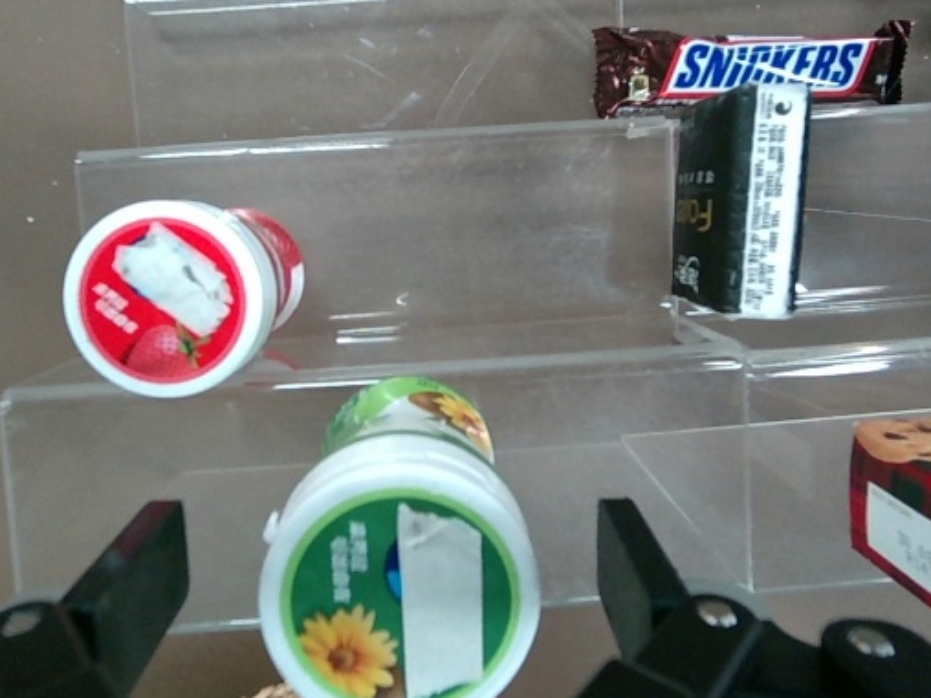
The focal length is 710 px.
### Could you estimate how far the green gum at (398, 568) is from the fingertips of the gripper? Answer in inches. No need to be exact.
Approx. 1 inch.

